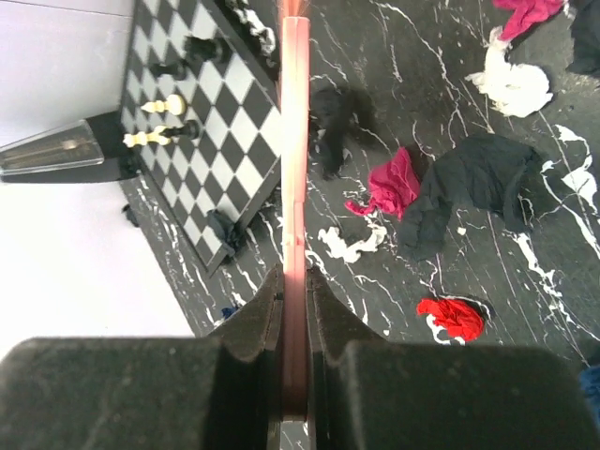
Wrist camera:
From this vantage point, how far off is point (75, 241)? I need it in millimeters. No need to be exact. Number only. 725
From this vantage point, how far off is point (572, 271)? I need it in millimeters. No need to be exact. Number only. 229
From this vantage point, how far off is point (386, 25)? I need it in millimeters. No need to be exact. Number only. 265
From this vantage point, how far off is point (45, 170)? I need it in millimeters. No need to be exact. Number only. 560
